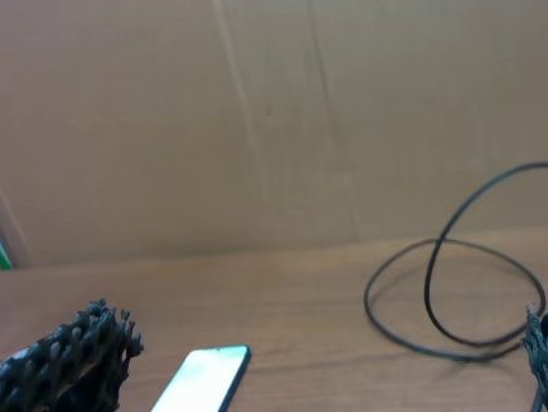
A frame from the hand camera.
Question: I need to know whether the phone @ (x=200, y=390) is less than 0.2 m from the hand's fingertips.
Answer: no

